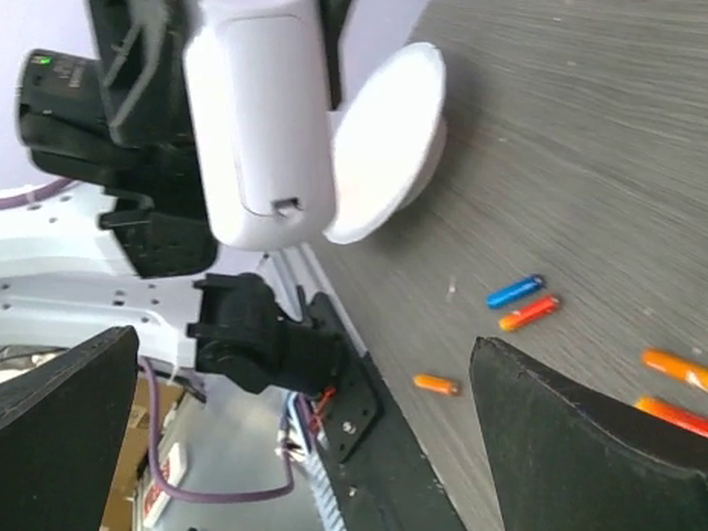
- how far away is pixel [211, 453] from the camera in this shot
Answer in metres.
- Approx. 0.768 metres.
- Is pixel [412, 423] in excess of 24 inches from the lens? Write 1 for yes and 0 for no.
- 0
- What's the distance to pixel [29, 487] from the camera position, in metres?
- Approx. 0.089 metres.
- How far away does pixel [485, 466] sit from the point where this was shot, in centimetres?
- Approx. 38.5 centimetres.
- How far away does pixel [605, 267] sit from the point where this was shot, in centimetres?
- Approx. 36.0 centimetres.
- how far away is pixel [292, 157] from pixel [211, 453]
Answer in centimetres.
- Approx. 66.2 centimetres.
